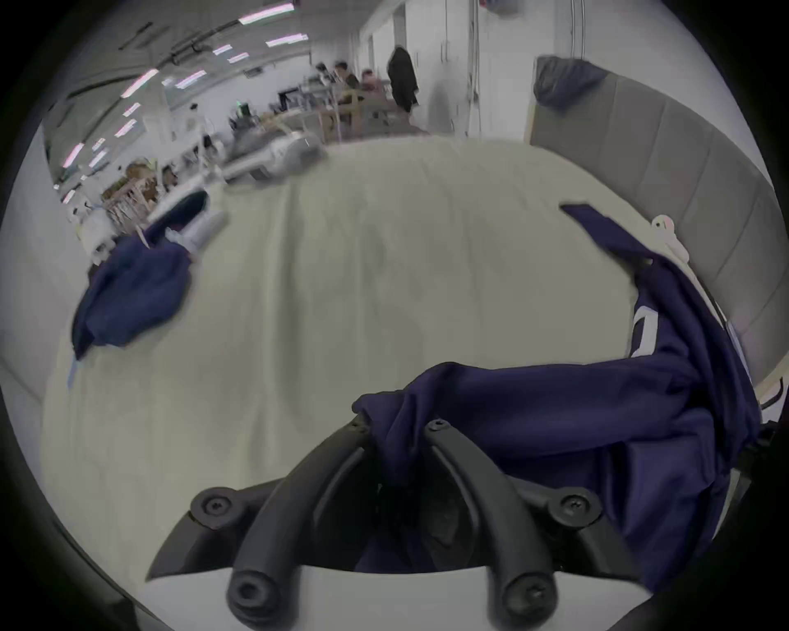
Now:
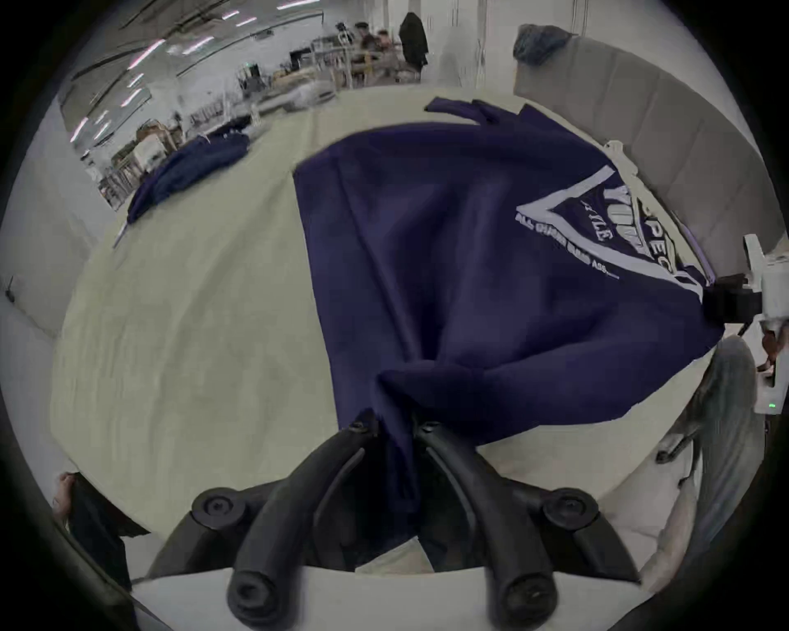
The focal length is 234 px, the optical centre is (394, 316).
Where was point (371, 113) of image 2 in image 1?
[370, 212]
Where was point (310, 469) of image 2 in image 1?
on the gripper
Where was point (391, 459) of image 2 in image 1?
on the gripper
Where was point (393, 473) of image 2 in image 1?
on the gripper
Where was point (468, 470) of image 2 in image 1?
on the gripper
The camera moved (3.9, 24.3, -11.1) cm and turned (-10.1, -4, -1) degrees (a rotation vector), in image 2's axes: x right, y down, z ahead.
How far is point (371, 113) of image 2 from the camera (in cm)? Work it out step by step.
Same point in image 1: (370, 212)
Lens distortion: too large to triangulate
Depth by eye ≈ 36.4 cm
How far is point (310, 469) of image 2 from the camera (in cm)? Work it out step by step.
Same point in image 1: it moves with the camera, so can't triangulate
Depth by eye ≈ 6.2 cm
